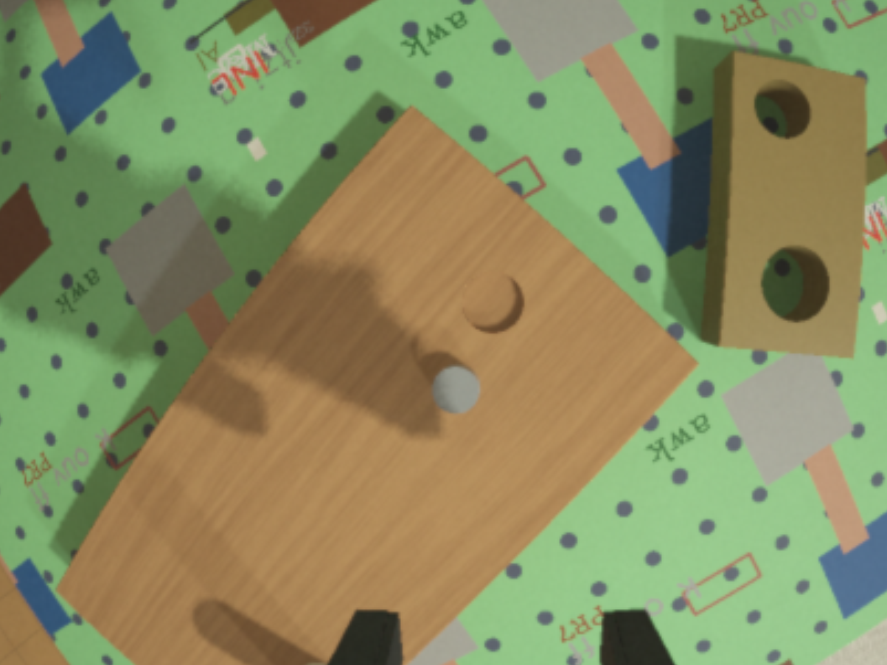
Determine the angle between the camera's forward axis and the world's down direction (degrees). 7
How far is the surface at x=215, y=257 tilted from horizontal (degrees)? 0
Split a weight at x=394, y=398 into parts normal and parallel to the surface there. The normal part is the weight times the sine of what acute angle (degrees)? 90
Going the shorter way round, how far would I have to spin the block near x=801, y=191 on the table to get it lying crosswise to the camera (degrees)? 87
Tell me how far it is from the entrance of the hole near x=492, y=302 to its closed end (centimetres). 0.4
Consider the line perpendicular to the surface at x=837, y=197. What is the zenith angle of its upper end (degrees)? 0
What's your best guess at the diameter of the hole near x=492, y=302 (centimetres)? 1.8
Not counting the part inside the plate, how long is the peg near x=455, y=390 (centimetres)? 0.7
